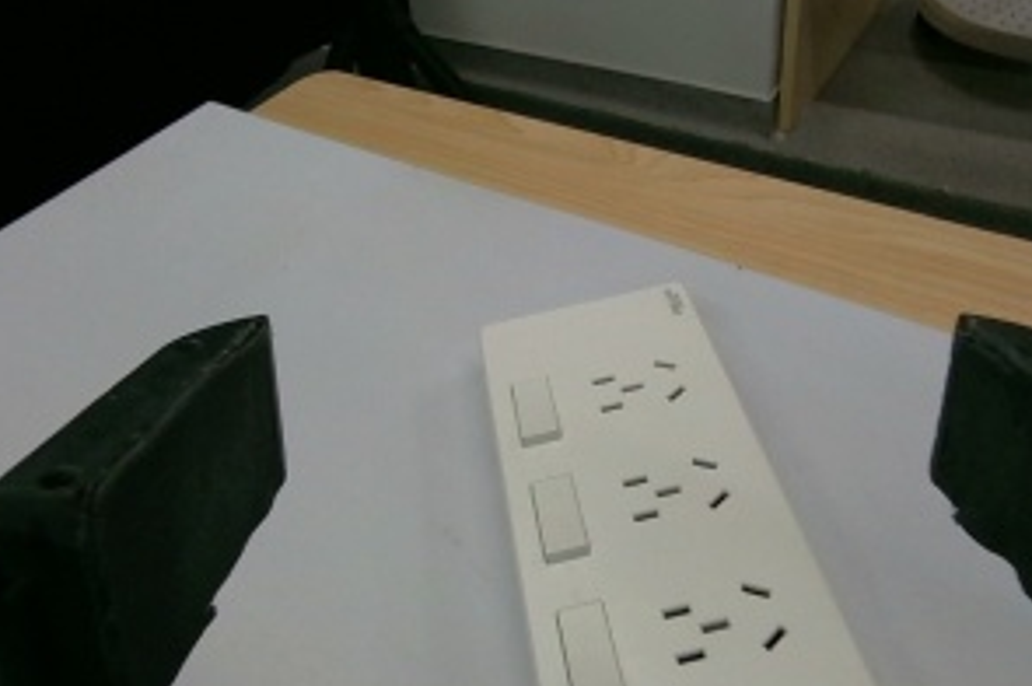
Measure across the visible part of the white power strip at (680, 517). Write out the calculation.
Real span ≈ 8.3 cm
Edge pixels: (517, 547), (785, 498)
Span in pixels = √((785 − 517)² + (547 − 498)²) = 272 px
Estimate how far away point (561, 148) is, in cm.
47.4
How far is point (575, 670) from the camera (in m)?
0.204
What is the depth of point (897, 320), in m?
0.309
